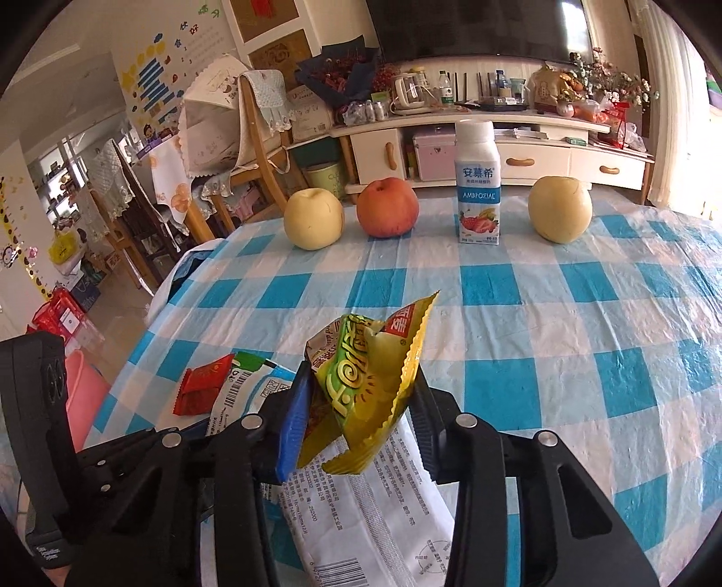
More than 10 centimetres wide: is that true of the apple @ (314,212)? nope
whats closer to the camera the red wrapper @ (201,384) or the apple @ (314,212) the red wrapper
